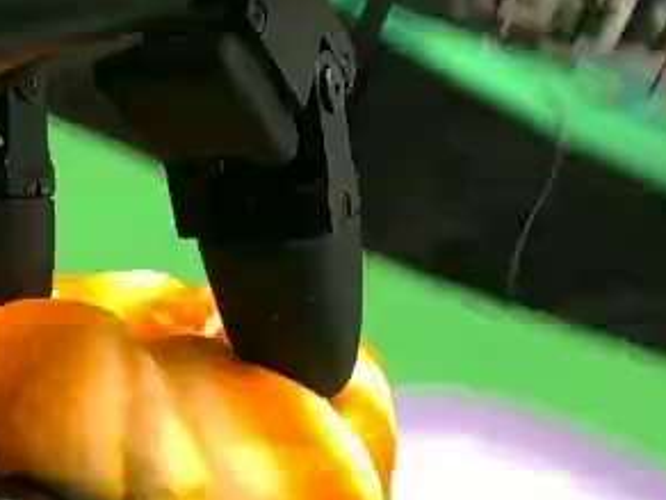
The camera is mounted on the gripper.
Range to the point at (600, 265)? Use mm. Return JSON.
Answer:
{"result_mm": 990}
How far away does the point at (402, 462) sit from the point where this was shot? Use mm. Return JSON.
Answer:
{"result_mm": 315}
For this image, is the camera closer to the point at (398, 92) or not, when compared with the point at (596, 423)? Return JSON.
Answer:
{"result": false}
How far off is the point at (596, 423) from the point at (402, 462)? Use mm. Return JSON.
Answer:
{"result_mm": 159}
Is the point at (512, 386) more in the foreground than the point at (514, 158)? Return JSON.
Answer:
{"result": true}
